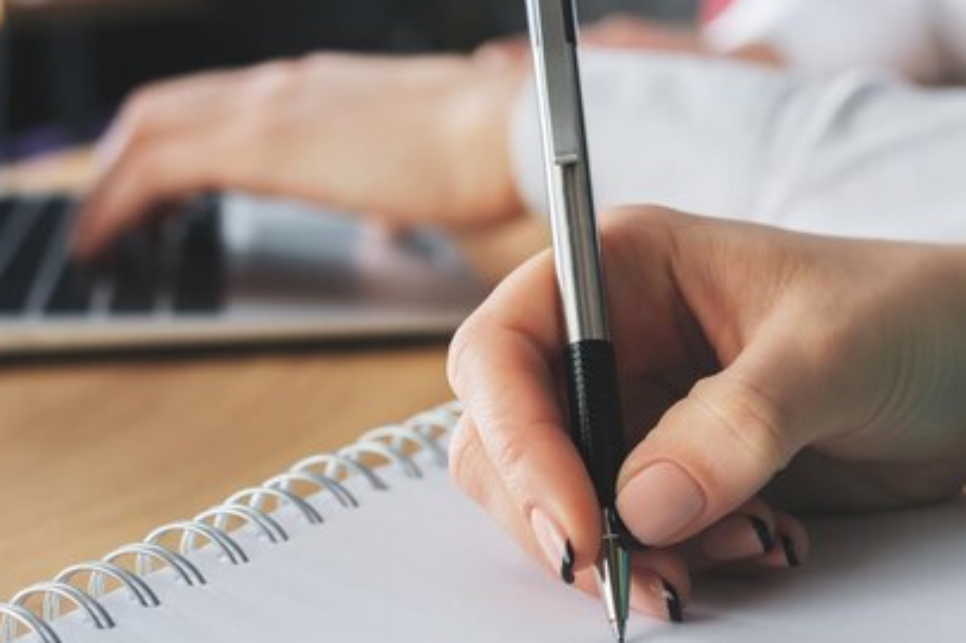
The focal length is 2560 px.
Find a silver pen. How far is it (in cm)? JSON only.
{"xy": [577, 274], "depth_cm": 52.1}
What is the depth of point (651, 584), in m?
0.51
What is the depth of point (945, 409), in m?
0.55
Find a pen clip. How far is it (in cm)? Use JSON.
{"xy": [556, 60], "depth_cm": 51.3}
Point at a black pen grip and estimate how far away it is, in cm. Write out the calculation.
Location: (596, 414)
Edges: (587, 340), (608, 506)
Apparent span = sqrt((608 - 587)**2 + (506 - 340)**2) = 167 px
Physical span ~ 3.4 cm
Depth = focal length * physical span / apparent span = 2560 * 3.4 / 167 = 52.1 cm
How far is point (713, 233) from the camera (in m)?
0.55
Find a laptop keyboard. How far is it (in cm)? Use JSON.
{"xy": [53, 278], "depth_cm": 84.3}
